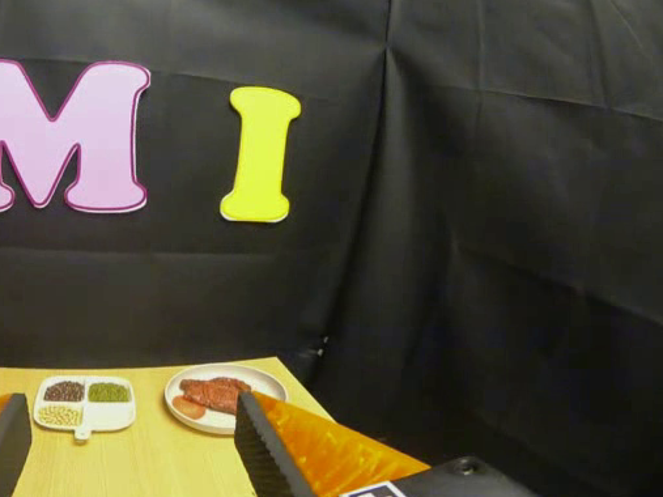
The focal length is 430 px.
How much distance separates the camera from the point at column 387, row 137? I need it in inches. Approximately 39.7 inches.
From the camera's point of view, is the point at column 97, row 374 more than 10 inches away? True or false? True.
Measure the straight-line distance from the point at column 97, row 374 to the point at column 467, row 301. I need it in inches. Approximately 30.3 inches.
